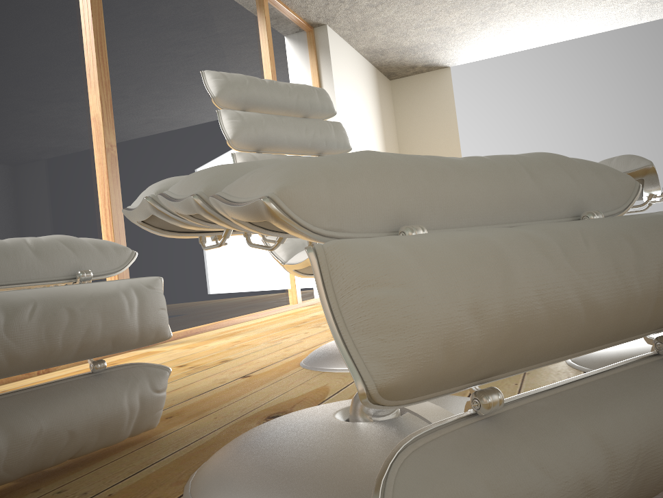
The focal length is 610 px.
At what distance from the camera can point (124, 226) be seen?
2825 millimetres

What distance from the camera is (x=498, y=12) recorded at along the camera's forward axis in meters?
5.65

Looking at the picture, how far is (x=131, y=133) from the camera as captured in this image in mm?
2978

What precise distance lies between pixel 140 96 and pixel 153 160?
0.33 meters

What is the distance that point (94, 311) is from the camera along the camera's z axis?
0.98m

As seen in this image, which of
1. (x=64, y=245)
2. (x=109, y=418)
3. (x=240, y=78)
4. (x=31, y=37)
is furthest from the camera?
(x=31, y=37)

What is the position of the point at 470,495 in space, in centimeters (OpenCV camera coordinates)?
(10, 18, 44)

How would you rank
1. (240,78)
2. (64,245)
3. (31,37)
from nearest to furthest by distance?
(64,245), (240,78), (31,37)

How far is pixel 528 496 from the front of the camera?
46 cm

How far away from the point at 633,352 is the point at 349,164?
93 centimetres

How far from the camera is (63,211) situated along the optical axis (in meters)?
2.52

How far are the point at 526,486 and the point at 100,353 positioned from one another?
0.78 metres

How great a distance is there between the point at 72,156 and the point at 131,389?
1829 mm

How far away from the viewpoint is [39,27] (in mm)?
2506

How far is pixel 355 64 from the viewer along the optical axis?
614cm

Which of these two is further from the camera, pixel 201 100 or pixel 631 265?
pixel 201 100

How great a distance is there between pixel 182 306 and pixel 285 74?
93.6 inches

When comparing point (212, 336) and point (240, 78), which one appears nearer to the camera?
point (240, 78)

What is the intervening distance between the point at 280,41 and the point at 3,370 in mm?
4346

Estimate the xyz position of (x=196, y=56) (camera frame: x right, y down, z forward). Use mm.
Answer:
(-810, -1157, 3626)

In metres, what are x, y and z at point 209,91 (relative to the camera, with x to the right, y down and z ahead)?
(-0.39, -0.51, 1.96)

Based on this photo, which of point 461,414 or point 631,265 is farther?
point 631,265

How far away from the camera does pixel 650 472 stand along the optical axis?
557mm
